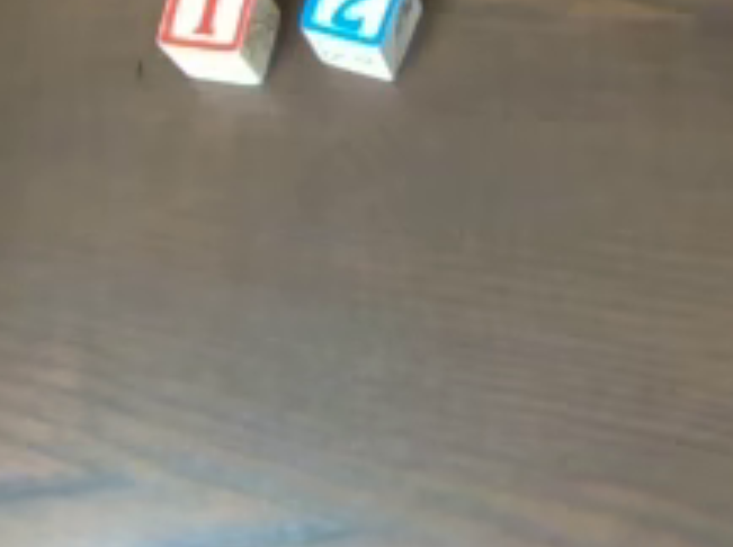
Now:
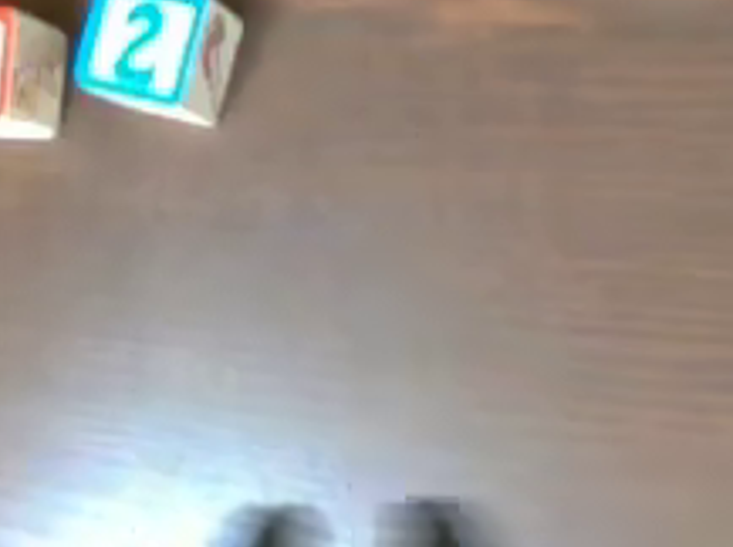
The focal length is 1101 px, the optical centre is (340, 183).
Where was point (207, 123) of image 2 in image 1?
[388, 77]
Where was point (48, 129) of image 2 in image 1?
[259, 78]
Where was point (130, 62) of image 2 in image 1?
[344, 13]
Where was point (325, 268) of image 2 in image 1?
[473, 191]
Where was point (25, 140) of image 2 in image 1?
[241, 84]
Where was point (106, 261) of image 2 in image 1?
[297, 179]
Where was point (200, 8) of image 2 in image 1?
out of view
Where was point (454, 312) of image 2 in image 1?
[573, 229]
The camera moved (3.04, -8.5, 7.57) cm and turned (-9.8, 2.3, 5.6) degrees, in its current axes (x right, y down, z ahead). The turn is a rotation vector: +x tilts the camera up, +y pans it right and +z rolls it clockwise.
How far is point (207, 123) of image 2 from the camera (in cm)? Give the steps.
Same point in image 1: (388, 77)
Lens distortion: small
Corrected for the turn = (388, 77) rotated by (9.8, -2.3, -5.6) degrees = (324, -120)
Shift in y = -120 - 123 = -243 px
Pixels from centre = -120 - 183 = -303 px
Depth = (focal length * move down - pixels from centre * move ahead) / shift = (1101 * (-8.5) - (-303) * 7.57) / (-243) = (-9358.5 - (-2293.71)) / (-243) = -7064.79 / (-243) = 29.1 cm
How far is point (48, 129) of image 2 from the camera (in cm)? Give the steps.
Same point in image 1: (259, 78)
Lens distortion: small
Corrected for the turn = (259, 78) rotated by (9.8, -2.3, -5.6) degrees = (191, -107)
Shift in y = -107 - 129 = -236 px
Pixels from centre = -107 - 183 = -290 px
Depth = (focal length * move down - pixels from centre * move ahead) / shift = (1101 * (-8.5) - (-290) * 7.57) / (-236) = (-9358.5 - (-2195.3)) / (-236) = -7163.2 / (-236) = 30.4 cm
